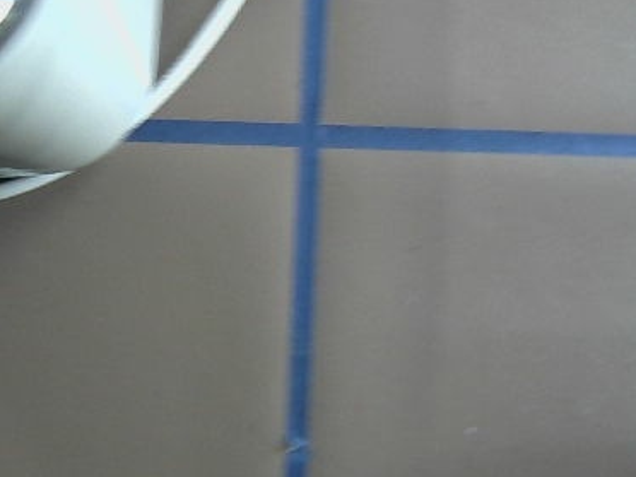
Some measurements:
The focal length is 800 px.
Prompt: What's the depth to pixel x=35, y=337 in inches? Return JSON.
Response: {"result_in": 13.2}

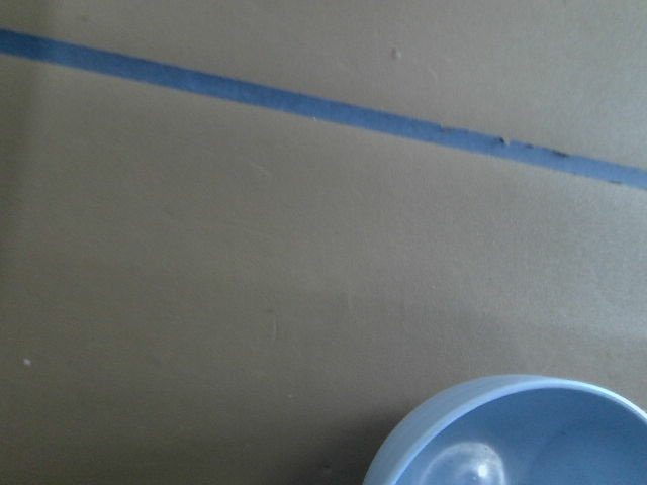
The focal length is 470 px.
Prompt: What's the depth to pixel x=615, y=105 in inches? Return JSON.
Response: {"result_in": 9.4}

